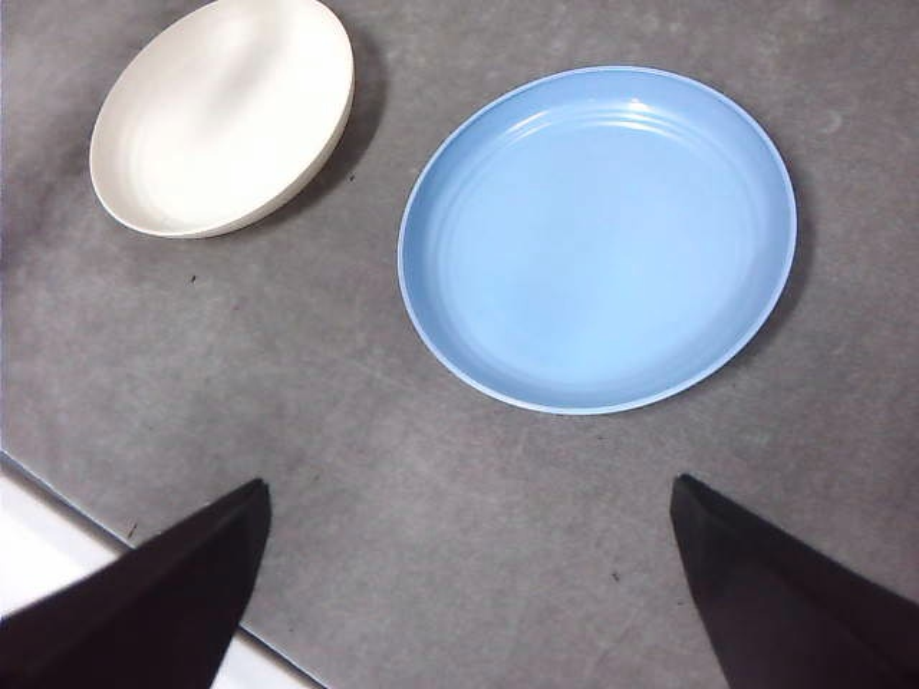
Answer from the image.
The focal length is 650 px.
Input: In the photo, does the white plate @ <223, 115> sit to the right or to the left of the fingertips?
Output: Left.
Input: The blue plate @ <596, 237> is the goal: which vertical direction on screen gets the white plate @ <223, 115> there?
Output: Down.
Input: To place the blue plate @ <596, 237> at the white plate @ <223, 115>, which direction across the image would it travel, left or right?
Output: Left.
